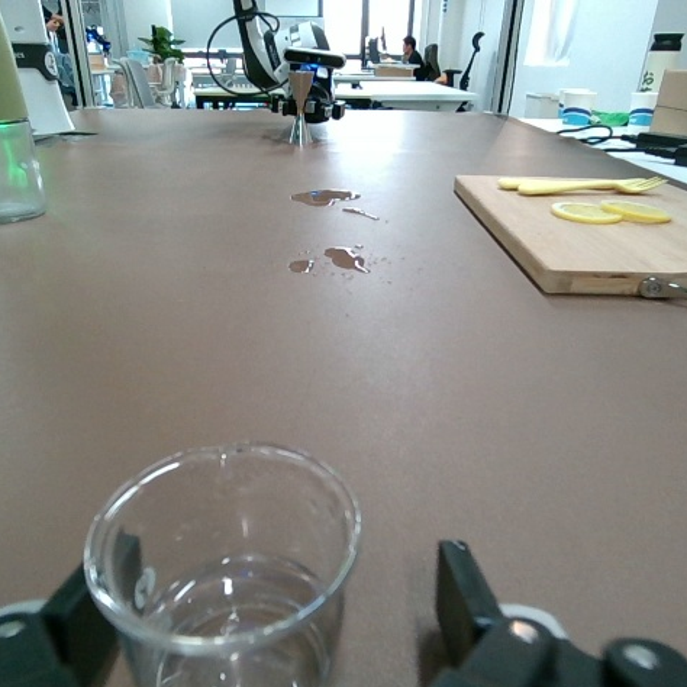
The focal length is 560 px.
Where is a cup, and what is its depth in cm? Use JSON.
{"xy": [222, 551], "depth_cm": 16.0}
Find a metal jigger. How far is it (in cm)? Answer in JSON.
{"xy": [299, 78], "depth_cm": 94.2}
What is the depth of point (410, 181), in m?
0.690
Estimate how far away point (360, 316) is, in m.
0.328
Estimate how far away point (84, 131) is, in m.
1.100
